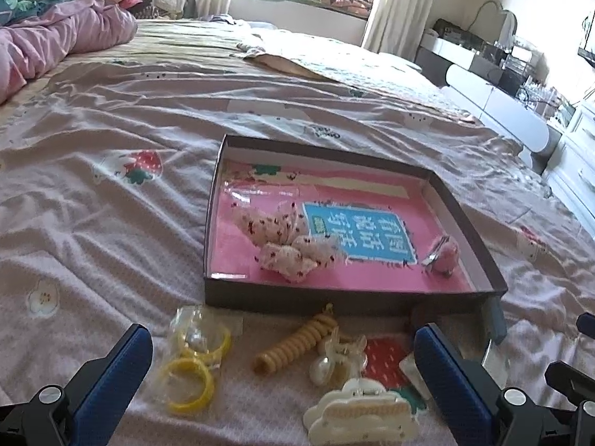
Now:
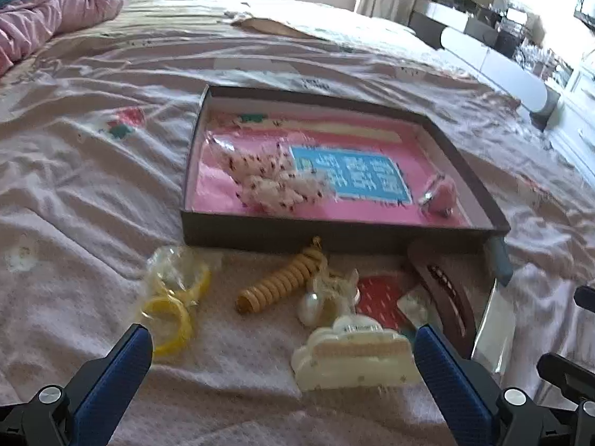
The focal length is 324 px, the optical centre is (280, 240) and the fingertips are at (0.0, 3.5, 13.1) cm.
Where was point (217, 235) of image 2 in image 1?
[236, 298]
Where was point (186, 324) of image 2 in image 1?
[210, 386]
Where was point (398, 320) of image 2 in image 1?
[399, 380]
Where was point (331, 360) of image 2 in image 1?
[340, 420]
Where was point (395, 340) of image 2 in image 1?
[397, 403]
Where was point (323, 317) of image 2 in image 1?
[333, 378]
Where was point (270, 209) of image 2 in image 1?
[287, 276]
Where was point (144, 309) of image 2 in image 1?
[170, 368]
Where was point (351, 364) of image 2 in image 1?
[357, 423]
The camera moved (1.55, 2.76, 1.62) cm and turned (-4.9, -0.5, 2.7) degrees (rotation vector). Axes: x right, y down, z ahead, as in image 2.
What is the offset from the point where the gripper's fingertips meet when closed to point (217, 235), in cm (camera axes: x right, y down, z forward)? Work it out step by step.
Same point in image 1: (236, 298)
Lens distortion: small
Corrected for the turn = (236, 298) rotated by (4.9, 0.5, -2.7) degrees = (241, 272)
Parallax in y = 272 - 235 = 37 px
Pixels from centre = 272 - 240 = 32 px
Depth = (focal length × move down - pixels from centre × move ahead) / parallax = (324 × 2.76 - 32 × 1.62) / 37 = (894.24 - 51.84) / 37 = 842.4 / 37 = 22.8 cm
Right of the camera = (x - centre x) × depth / focal length = (217 - 280) × 22.8 / 324 = -4.4 cm
Down from the camera = (y - centre y) × depth / focal length = (235 - 240) × 22.8 / 324 = -0.4 cm
Offset = (right, down, depth) - fingertips = (-4.4, -0.4, 22.8) - (0.0, 3.5, 13.1) = (-4.4, -3.9, 9.7) cm
Between the fingers? no
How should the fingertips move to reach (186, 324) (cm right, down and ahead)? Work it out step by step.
Same point in image 1: (210, 386)
Lens distortion: large, but it has little effect on this depth
Corrected for the turn = (210, 386) rotated by (4.9, 0.5, -2.7) degrees = (221, 357)
Parallax in x = 221 - 186 = 35 px
Pixels from centre = 221 - 280 = -59 px
Depth = (focal length × move right - pixels from centre × move ahead) / parallax = (324 × 1.55 - (-59) × 1.62) / 35 = (502.2 - (-95.58)) / 35 = 597.78 / 35 = 17.1 cm
Right of the camera ≈ -5.2 cm
Down from the camera ≈ 4.7 cm
Offset = (right, down, depth) - fingertips = (-5.2, 4.7, 17.1) - (0.0, 3.5, 13.1) = (-5.2, 1.2, 4.0) cm
Between the fingers? no
